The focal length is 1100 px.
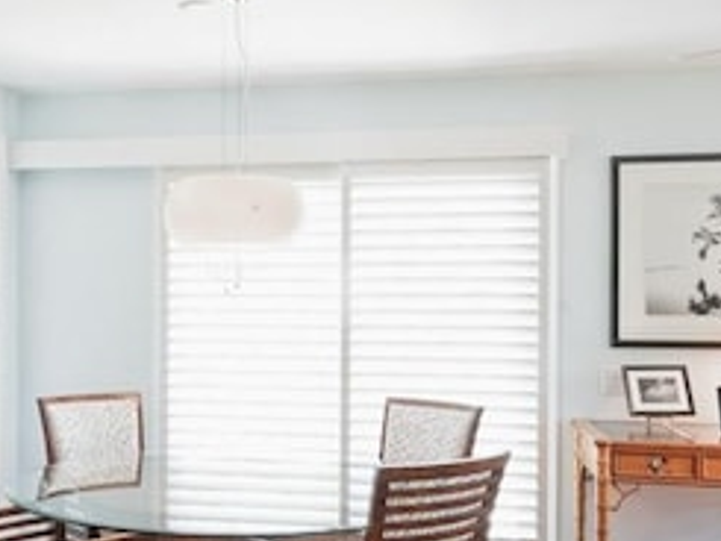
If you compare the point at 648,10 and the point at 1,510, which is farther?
the point at 648,10

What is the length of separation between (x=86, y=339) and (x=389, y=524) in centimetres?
293

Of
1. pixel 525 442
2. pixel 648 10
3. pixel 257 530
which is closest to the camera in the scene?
pixel 257 530

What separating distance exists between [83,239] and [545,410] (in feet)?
7.59

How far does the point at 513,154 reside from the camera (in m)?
5.04

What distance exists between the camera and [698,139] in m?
5.05

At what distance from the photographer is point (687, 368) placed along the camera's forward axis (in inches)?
196

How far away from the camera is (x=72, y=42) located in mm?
4247

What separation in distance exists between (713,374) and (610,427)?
0.59 m

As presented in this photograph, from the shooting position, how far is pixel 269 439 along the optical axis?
5133 millimetres

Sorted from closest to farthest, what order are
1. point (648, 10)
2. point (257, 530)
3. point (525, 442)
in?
point (257, 530)
point (648, 10)
point (525, 442)

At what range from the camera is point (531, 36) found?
4386mm

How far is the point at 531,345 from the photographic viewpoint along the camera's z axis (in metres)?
5.06

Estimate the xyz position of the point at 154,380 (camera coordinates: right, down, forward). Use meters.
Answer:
(-0.99, 0.53, 5.20)

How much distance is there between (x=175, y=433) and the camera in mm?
5178

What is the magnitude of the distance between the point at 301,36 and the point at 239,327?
152 cm

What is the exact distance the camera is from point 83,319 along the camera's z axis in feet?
17.2

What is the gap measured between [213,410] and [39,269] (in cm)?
111

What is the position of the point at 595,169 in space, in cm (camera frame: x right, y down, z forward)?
(101, -43, 507)

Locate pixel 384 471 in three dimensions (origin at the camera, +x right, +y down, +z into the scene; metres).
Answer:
(0.05, 0.49, 2.65)

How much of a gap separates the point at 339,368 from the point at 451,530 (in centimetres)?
235

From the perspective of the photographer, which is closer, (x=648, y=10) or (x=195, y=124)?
(x=648, y=10)
